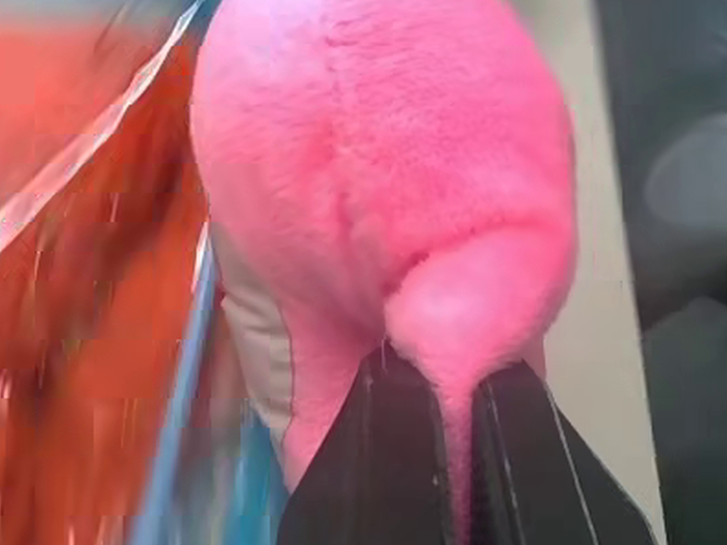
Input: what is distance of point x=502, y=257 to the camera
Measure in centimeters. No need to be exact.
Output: approximately 8 centimeters
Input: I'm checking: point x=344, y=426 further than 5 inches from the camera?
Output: no
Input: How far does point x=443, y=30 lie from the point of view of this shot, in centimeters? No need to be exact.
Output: approximately 9 centimeters
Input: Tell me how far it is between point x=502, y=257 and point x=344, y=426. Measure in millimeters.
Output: approximately 27 millimeters
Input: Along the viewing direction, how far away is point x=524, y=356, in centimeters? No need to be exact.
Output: approximately 8 centimeters
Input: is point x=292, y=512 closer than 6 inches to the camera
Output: yes
